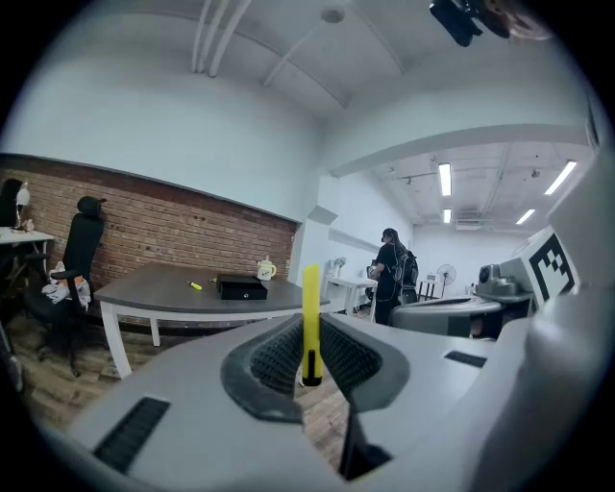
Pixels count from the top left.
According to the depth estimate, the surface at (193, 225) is one hundred eleven centimetres from the camera.
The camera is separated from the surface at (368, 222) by two hundred seventy-eight centimetres.
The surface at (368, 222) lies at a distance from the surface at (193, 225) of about two hundred eighty-two centimetres.
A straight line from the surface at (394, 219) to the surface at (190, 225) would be four hundred forty-one centimetres long.
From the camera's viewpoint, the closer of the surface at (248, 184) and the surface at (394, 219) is the surface at (248, 184).
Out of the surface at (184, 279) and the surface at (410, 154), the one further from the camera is the surface at (410, 154).
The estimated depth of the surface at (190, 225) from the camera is one hundred ten centimetres.
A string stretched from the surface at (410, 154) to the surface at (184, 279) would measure two hundred thirteen centimetres.
